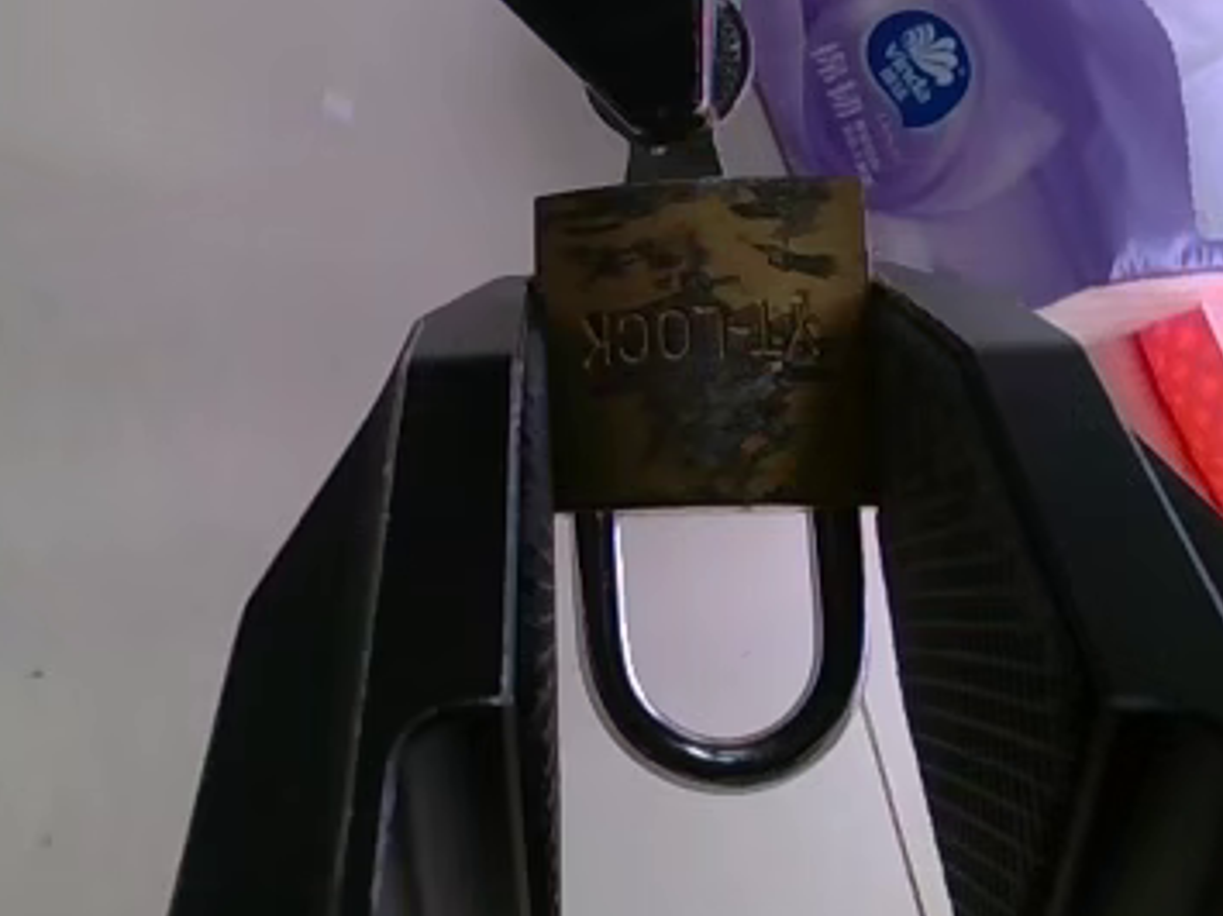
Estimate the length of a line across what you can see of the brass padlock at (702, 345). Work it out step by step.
Real size ≈ 2.3 cm
Endpoints: (702, 184), (702, 504)
Size in the image = 504 - 184 = 320 px
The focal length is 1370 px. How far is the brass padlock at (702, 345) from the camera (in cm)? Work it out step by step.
Depth = focal length * real size / size in the image = 1370 * 2.3 / 320 = 9.8 cm
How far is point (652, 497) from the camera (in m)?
0.09
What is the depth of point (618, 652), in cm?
10.6
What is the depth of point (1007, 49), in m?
0.28
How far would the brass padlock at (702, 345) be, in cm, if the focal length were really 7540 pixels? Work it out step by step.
Depth = focal length * real size / size in the image = 7540 * 2.3 / 320 = 54.2 cm
